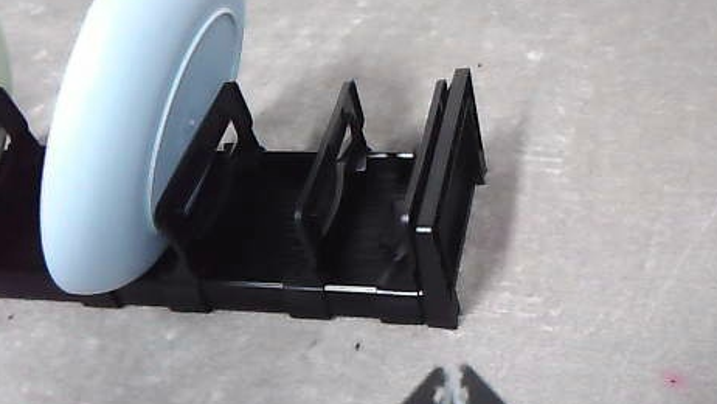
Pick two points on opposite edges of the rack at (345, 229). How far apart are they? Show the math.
Actual size ≈ 11.5 cm
Edge pixels: (214, 100), (214, 308)
Apparent size = 308 − 100 = 208 px
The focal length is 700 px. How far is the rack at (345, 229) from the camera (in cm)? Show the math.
Depth = focal length × actual size / apparent size = 700 × 11.5 / 208 = 38.7 cm
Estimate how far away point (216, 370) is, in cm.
36.9
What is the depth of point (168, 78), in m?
0.29
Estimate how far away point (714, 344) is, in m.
0.34
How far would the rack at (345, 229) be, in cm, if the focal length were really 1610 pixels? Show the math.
Depth = focal length × actual size / apparent size = 1610 × 11.5 / 208 = 89.0 cm
